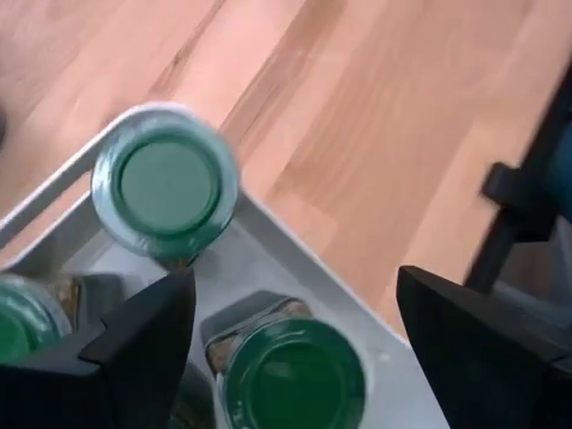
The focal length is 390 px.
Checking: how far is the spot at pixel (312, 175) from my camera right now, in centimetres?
24.6 centimetres

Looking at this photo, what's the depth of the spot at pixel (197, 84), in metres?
0.235 metres

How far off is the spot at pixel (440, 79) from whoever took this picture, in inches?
11.0 inches

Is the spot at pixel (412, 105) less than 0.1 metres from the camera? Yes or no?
no

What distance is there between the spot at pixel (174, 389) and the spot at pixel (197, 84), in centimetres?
19.1 centimetres

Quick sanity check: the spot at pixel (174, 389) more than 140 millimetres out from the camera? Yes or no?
no

